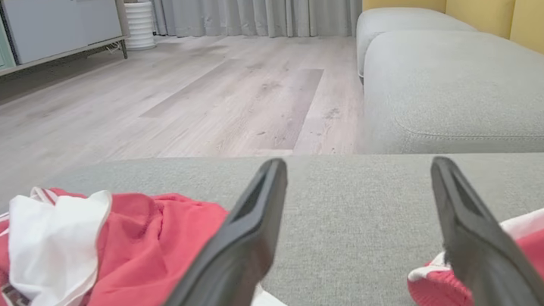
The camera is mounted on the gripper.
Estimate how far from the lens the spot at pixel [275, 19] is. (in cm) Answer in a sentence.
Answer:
From where the picture was taken, the spot at pixel [275, 19] is about 357.5 centimeters away.
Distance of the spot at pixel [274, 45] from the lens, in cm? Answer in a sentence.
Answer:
In camera coordinates, the spot at pixel [274, 45] has a depth of 311.4 centimeters.
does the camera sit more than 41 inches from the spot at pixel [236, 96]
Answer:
yep
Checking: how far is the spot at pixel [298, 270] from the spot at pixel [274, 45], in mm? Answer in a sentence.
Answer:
Taking depth into account, the spot at pixel [298, 270] and the spot at pixel [274, 45] are 3011 millimeters apart.
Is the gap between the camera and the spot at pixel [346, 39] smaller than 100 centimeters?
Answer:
nope
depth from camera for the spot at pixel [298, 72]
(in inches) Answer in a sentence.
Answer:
From the viewpoint of this photo, the spot at pixel [298, 72] is 91.3 inches away.
